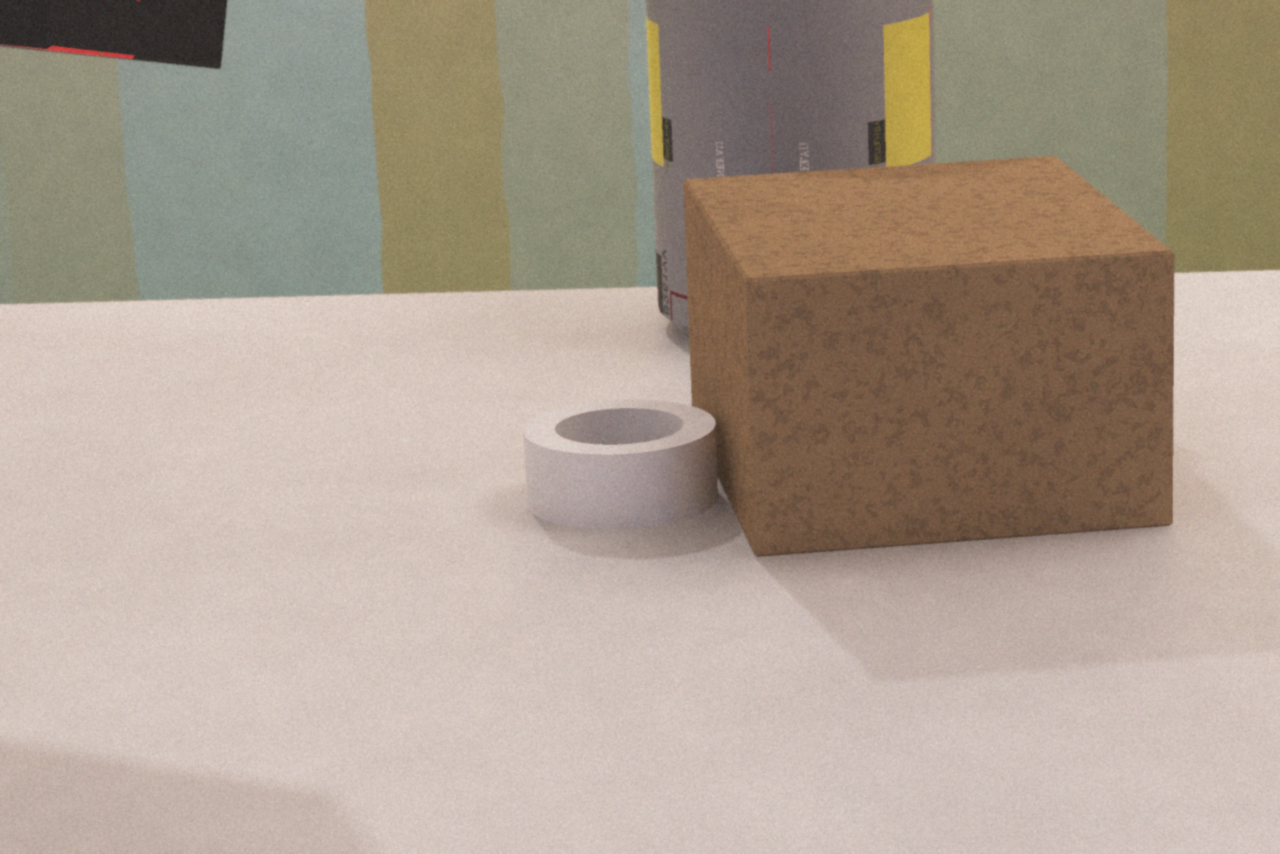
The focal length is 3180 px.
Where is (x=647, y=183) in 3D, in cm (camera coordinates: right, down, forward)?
(0.9, -30.8, 401.4)

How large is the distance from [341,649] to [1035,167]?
0.800 ft

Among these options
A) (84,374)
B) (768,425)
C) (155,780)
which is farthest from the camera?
(84,374)

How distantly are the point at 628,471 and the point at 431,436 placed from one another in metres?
0.102

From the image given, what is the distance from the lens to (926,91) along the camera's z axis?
0.915 metres

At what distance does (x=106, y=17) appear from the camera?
2.257 ft

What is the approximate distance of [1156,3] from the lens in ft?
12.648

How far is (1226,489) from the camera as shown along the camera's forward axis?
778 mm

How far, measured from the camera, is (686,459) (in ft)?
2.524

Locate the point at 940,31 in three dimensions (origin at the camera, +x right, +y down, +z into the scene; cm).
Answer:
(36.9, -48.6, 390.4)

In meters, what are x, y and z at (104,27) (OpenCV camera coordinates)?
(-0.116, -0.086, 0.688)

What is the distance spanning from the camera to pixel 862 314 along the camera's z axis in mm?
729

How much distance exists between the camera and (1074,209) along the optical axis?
779 mm

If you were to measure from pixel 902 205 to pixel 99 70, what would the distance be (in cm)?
339.9

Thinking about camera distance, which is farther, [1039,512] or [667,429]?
[667,429]

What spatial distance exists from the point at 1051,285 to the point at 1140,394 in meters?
0.035

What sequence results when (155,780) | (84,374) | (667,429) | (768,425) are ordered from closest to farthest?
1. (155,780)
2. (768,425)
3. (667,429)
4. (84,374)

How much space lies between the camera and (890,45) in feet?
2.942

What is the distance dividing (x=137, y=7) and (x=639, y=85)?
3301mm

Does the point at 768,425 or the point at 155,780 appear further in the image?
the point at 768,425

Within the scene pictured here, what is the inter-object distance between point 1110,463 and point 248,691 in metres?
0.212

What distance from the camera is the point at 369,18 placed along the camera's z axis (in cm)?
400.7
